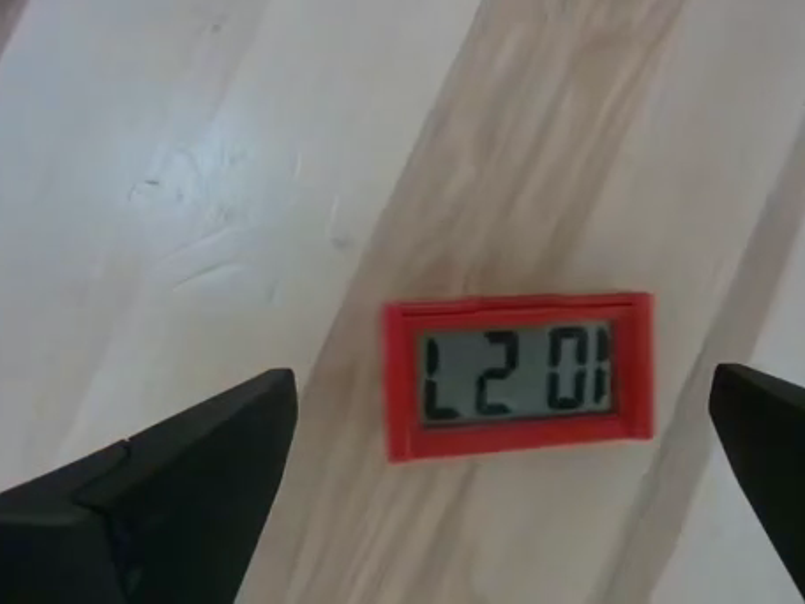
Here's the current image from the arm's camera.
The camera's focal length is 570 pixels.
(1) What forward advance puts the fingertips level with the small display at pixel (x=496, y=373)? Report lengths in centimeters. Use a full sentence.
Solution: The approach depth from the fingertips to the small display at pixel (x=496, y=373) is about 2.2 centimeters.
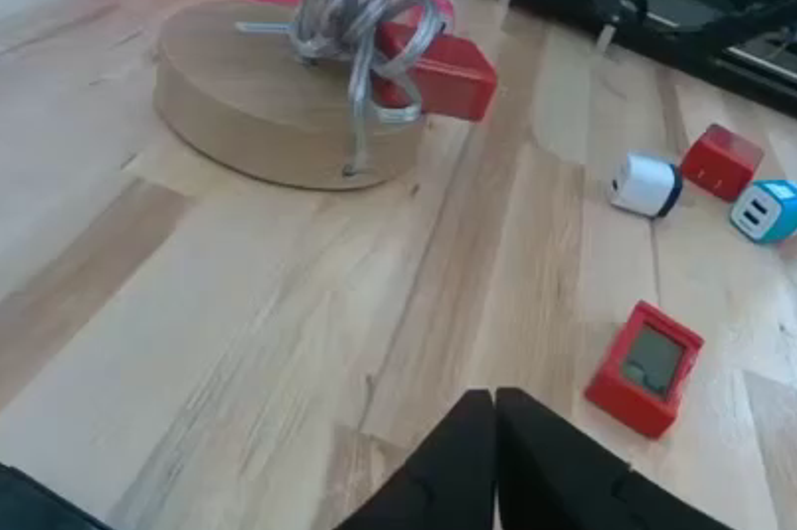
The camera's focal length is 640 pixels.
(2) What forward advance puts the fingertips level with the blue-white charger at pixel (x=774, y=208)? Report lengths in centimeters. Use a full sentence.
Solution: The approach depth from the fingertips to the blue-white charger at pixel (x=774, y=208) is about 31.0 centimeters.
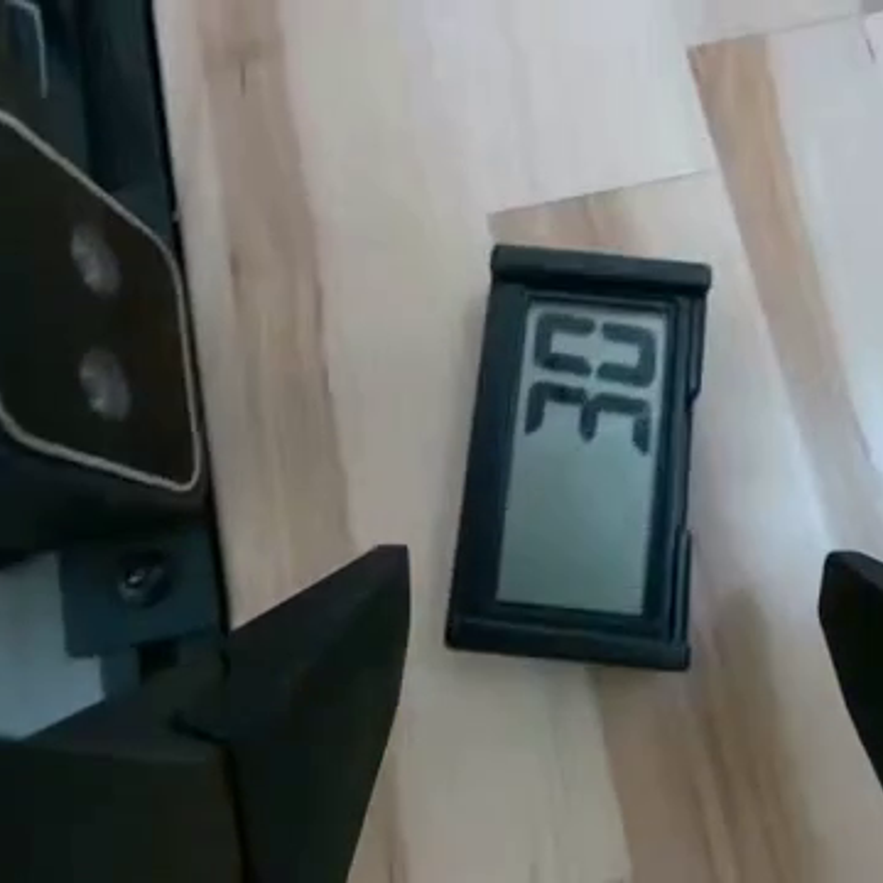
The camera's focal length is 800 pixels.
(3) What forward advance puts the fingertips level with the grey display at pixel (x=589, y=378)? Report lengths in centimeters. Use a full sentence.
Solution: The approach depth from the fingertips to the grey display at pixel (x=589, y=378) is about 2.5 centimeters.
